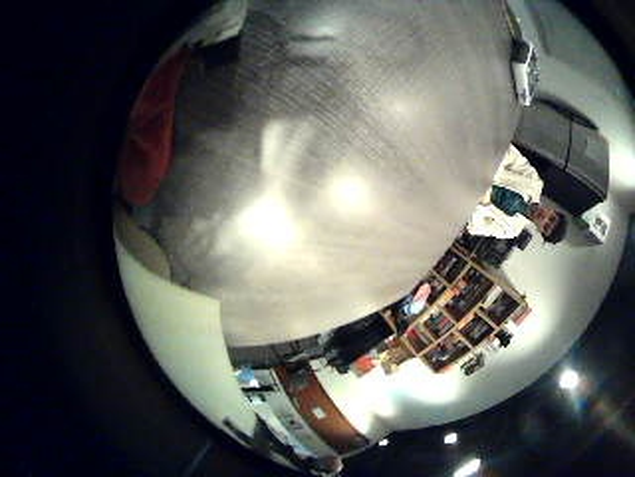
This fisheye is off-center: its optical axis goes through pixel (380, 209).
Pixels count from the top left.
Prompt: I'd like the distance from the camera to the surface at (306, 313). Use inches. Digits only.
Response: 6.7

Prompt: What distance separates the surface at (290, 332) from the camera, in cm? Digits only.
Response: 17.5

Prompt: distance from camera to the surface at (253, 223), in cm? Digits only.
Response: 8.3

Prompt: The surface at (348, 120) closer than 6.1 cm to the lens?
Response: No.

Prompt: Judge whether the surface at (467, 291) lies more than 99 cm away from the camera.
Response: Yes.

